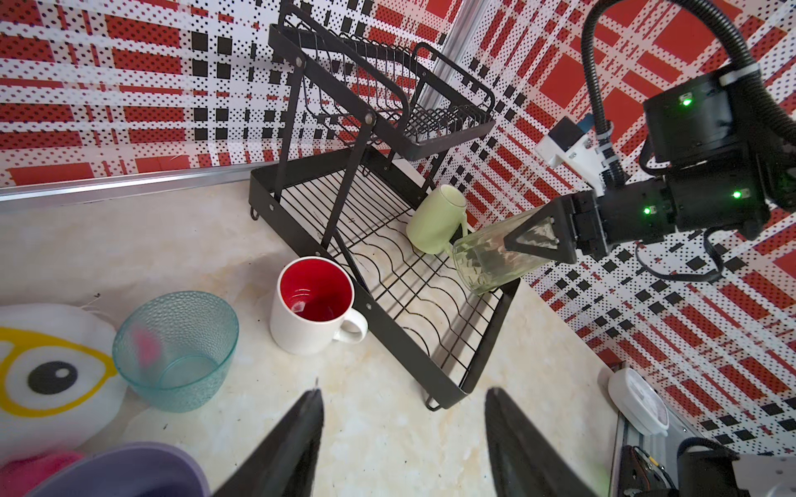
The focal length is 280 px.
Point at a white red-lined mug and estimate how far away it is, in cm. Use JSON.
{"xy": [299, 297], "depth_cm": 36.3}
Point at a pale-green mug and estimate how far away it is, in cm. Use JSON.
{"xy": [440, 214], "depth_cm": 48.1}
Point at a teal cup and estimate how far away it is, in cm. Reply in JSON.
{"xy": [175, 340], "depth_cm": 26.5}
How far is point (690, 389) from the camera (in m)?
0.57
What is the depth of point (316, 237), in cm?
46.5
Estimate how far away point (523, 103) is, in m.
0.62
